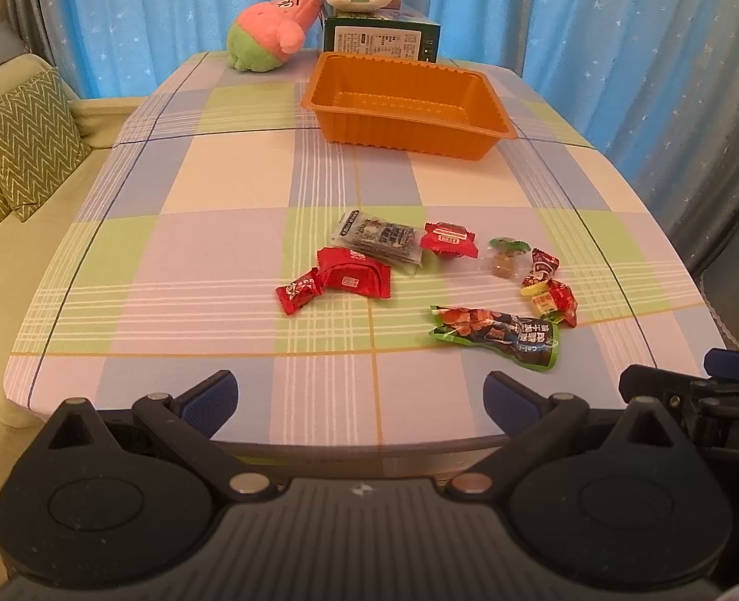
Q1. What distance separates the spot at pixel (416, 365) from the spot at pixel (655, 334) (centimeters)? No need to be exact.
A1. 28

Q2. Need depth of the spot at pixel (539, 66) from the camera. (Unit: centimeters) No need to be exact.
A2. 82

Q3. Figure out whether the spot at pixel (416, 365) or the spot at pixel (322, 197) is nearer the camera.
A3. spot at pixel (416, 365)

Q4. I need to know: is the spot at pixel (96, 421) over 3 cm from the camera?
A4. Yes.

Q5. I need to know: is the spot at pixel (655, 334) nearer the camera than the spot at pixel (516, 52) is?
A5. Yes.

Q6. How far is the spot at pixel (294, 127) from where the picture was taken (centimeters)? No need to be exact.
A6. 49

